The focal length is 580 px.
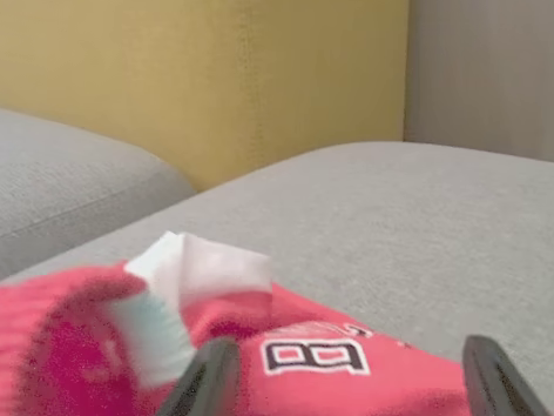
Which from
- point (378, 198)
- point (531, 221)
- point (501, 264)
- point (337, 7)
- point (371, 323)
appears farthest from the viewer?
point (337, 7)

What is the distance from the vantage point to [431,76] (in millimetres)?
773

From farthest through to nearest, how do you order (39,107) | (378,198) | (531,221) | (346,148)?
1. (39,107)
2. (346,148)
3. (378,198)
4. (531,221)

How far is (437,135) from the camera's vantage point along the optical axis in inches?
31.21

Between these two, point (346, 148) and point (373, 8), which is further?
point (373, 8)

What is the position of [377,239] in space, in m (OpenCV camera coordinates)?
(0.053, 0.016, 0.296)

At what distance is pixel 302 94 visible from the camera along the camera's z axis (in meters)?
0.62

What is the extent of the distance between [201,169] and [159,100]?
82 mm

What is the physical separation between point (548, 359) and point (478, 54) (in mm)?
608

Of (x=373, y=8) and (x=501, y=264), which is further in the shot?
(x=373, y=8)

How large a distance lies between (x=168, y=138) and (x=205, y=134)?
54 mm

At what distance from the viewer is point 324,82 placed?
64.2 centimetres

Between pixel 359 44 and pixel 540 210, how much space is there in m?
0.40

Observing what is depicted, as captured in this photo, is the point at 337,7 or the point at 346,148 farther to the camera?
the point at 337,7

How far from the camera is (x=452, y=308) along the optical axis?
0.749 feet

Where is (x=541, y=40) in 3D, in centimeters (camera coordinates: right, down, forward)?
(31.0, -19.6, 67.8)

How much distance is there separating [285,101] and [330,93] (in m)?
0.07

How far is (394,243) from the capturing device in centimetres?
28.9

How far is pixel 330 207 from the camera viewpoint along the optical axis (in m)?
0.34

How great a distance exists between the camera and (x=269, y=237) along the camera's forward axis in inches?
12.10

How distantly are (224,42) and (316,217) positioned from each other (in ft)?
1.00

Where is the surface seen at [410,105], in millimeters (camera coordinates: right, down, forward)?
(184, -139, 802)

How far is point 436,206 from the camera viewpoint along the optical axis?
33.4 centimetres
